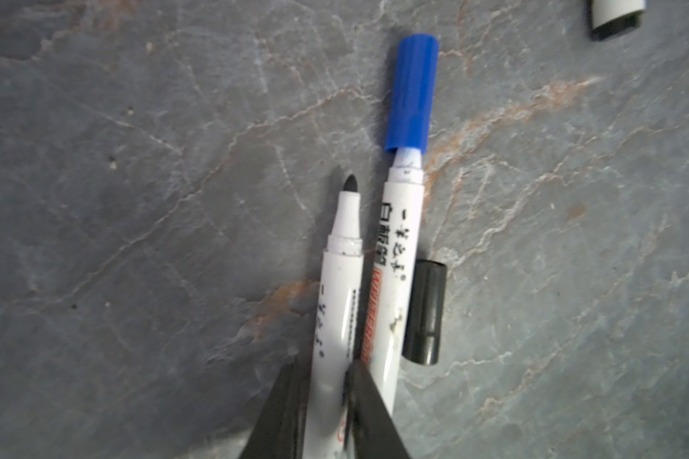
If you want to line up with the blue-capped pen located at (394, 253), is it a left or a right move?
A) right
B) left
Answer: A
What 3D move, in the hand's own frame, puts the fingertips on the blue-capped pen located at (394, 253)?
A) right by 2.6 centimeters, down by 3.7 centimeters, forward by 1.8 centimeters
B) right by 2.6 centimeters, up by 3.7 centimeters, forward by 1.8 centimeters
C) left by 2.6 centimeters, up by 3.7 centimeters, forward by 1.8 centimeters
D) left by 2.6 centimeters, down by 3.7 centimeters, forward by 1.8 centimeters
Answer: B
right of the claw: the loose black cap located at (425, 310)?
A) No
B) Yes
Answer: B
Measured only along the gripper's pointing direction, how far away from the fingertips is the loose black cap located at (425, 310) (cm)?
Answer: 1.5 centimeters
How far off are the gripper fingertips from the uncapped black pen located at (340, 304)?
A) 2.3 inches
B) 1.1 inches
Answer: B
